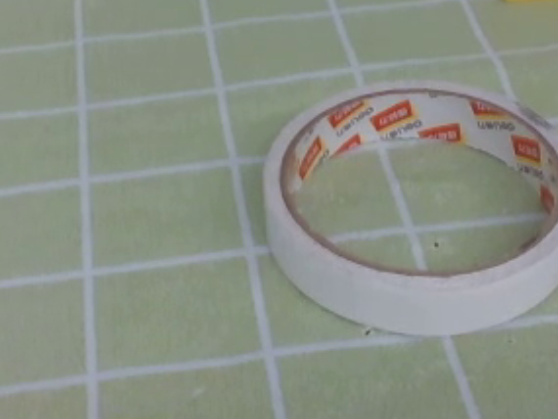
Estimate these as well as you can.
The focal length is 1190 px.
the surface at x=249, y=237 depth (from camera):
37 cm
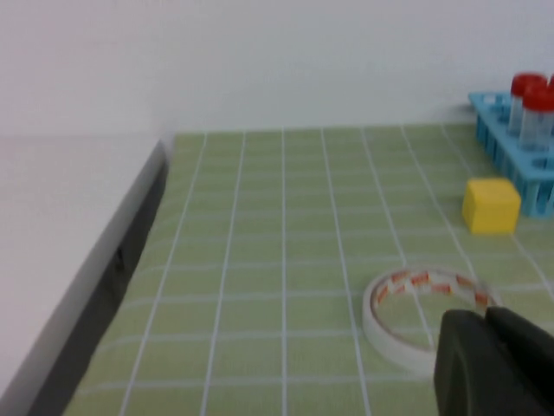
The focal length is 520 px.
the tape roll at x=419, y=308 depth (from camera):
39 cm
